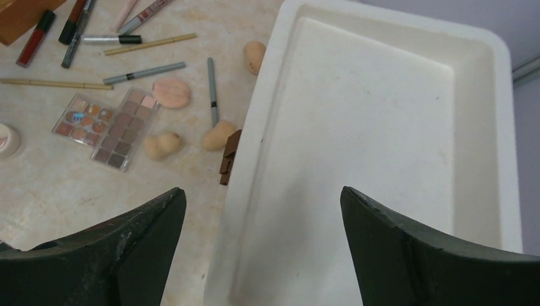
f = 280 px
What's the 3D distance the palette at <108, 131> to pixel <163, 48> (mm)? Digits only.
170
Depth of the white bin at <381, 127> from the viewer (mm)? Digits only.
232
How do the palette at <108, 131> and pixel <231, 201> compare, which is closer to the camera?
pixel <231, 201>
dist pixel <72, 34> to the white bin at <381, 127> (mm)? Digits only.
496
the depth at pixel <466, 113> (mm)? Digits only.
240
